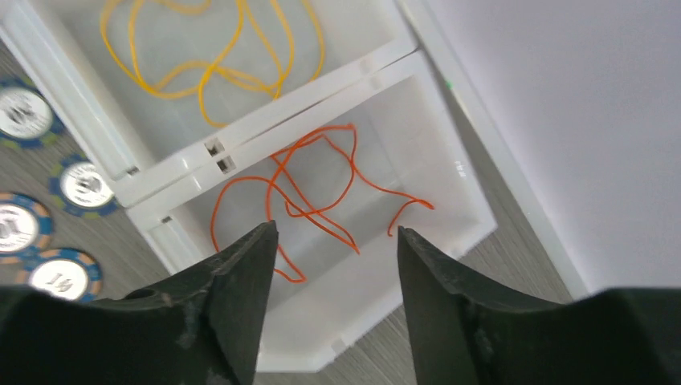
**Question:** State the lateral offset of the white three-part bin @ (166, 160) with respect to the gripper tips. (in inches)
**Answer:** left 3.1 inches

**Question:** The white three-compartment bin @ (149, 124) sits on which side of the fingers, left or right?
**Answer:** left

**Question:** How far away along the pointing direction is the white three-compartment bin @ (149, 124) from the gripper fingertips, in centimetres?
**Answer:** 8.8 centimetres

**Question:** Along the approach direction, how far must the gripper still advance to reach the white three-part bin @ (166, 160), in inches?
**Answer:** 1.3 inches

